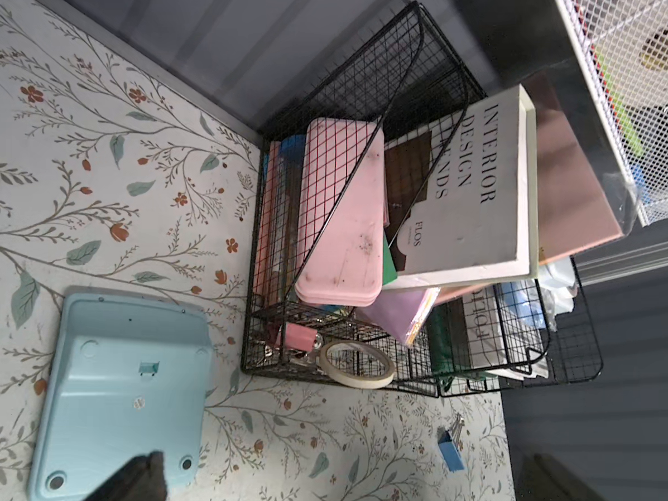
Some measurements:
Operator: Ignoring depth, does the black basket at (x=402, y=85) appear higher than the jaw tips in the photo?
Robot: yes
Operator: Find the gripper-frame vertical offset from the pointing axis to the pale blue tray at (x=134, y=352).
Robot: down 106 millimeters
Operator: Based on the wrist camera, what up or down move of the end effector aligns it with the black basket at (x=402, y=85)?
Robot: up 60 millimeters
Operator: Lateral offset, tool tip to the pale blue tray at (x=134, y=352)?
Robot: left 159 millimeters
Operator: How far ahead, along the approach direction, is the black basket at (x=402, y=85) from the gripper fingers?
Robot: approx. 429 millimeters
